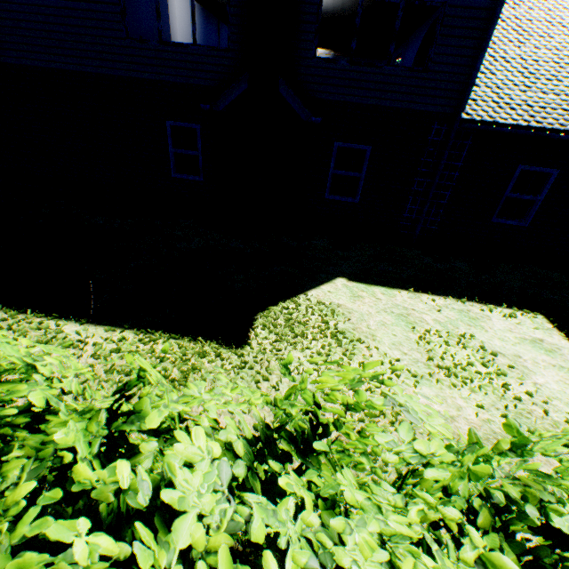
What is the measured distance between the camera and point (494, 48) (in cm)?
795

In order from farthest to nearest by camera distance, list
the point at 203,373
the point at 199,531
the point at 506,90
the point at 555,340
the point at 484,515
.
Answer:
the point at 506,90
the point at 555,340
the point at 203,373
the point at 484,515
the point at 199,531

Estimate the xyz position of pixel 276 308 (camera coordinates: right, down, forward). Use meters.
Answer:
(-0.16, 0.48, 5.55)

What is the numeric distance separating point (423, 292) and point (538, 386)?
106 inches

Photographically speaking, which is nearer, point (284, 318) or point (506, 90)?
point (284, 318)

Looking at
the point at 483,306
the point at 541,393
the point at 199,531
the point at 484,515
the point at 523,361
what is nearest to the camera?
the point at 199,531

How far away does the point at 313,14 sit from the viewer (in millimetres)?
6758

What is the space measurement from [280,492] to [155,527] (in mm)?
1743

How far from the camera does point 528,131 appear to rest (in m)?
6.93

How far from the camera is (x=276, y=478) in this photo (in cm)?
161

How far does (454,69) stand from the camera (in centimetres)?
689

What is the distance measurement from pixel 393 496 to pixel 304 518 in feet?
1.31

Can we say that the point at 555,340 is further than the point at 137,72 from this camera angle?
No

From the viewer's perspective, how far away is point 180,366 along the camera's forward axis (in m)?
4.17

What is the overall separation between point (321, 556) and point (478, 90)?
33.2 ft

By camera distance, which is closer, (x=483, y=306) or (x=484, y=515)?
(x=484, y=515)

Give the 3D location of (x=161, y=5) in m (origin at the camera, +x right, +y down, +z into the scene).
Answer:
(-4.75, -10.75, 10.98)

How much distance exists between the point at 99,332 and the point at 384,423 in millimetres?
4542

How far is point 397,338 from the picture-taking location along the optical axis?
524 cm

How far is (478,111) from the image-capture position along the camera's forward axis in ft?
23.6

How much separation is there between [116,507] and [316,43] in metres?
9.18

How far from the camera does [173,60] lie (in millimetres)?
7633

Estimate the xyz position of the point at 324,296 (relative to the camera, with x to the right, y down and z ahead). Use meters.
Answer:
(0.87, 0.26, 6.14)
